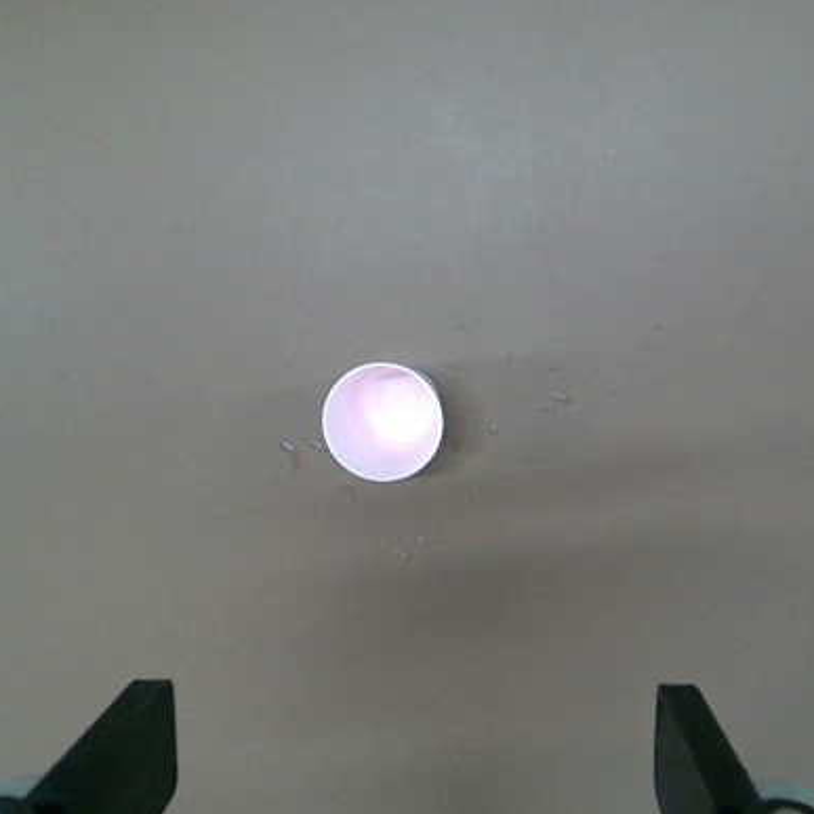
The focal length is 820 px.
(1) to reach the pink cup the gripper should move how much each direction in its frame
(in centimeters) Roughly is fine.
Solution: 5 cm left, 1 cm up, 42 cm forward
